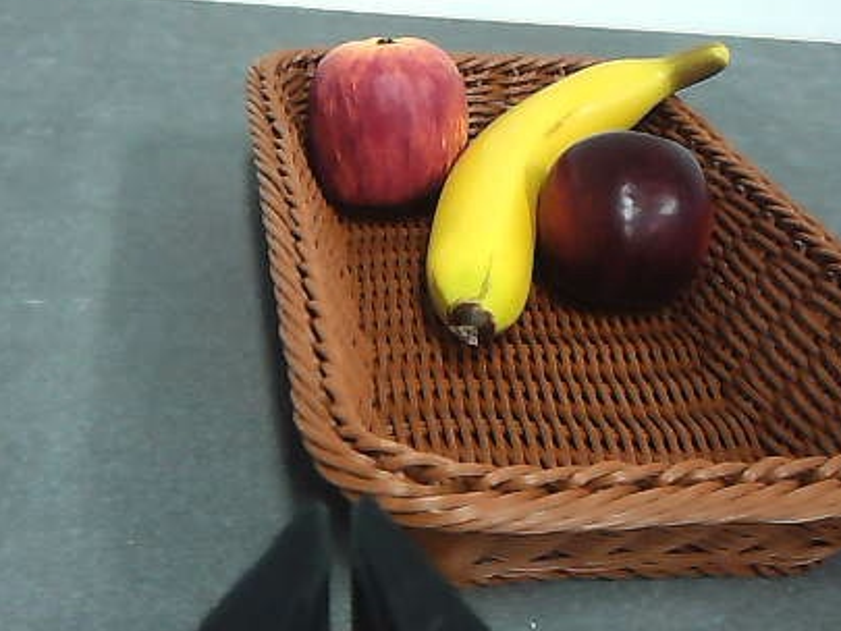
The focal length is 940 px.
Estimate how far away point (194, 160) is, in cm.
47.0
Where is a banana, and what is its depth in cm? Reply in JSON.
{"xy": [524, 175], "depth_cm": 36.7}
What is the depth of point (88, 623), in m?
0.241
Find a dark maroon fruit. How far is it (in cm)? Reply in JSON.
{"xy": [621, 216], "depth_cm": 33.4}
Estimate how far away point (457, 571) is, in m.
0.247
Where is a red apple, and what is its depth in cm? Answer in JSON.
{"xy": [387, 117], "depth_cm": 37.5}
